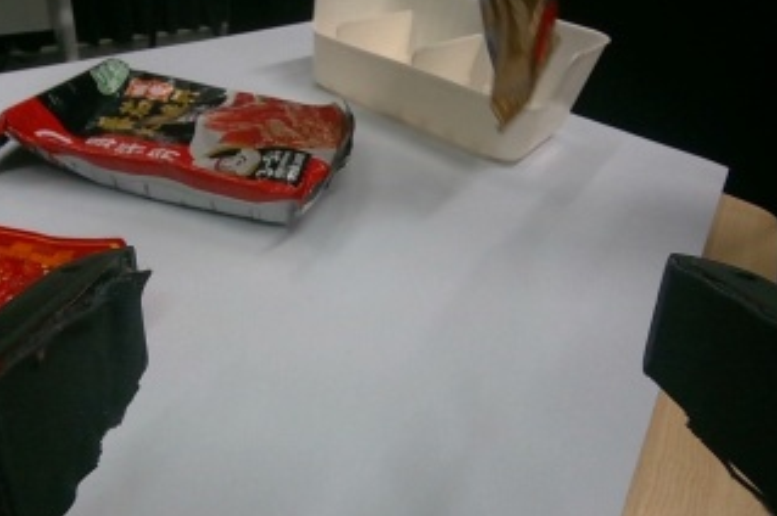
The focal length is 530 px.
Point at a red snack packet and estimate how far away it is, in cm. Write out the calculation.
Position in the image: (193, 144)
Edges: (15, 106), (338, 168)
Span in pixels = √((338 - 15)² + (168 - 106)²) = 329 px
Real span ≈ 19.1 cm
Distance = focal length · real span / span in pixels = 530 · 19.1 / 329 = 30.8 cm
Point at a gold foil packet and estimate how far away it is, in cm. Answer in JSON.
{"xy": [515, 3], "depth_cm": 26.7}
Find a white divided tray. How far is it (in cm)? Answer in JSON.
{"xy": [393, 71], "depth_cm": 43.5}
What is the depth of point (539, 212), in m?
0.372
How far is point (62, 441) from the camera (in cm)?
6.8
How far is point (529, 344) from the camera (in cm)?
26.1
